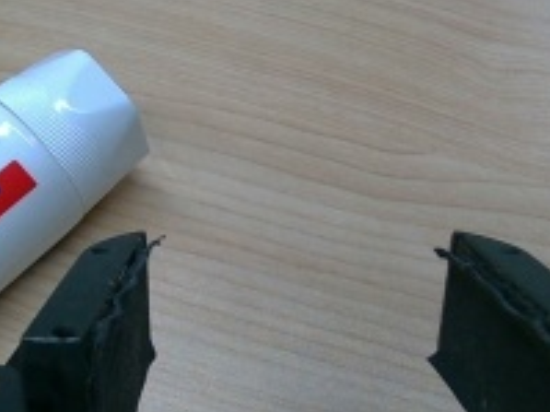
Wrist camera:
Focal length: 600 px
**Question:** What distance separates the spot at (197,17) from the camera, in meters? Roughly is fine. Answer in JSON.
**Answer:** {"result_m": 0.22}

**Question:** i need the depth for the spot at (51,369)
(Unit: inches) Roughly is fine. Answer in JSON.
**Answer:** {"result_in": 3}

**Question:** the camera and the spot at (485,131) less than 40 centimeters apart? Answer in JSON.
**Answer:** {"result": true}

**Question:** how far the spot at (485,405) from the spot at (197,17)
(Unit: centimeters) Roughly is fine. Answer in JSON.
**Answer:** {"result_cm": 18}

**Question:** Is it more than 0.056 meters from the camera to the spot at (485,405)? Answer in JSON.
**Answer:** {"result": true}

